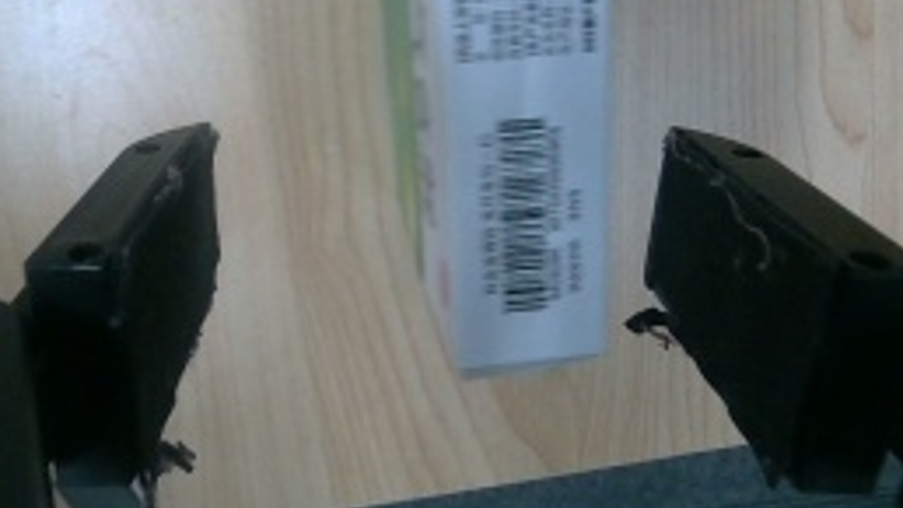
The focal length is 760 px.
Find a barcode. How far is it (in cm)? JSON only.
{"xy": [523, 159], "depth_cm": 12.9}
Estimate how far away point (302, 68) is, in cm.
21.9
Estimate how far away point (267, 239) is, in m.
0.235
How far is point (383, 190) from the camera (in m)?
0.233
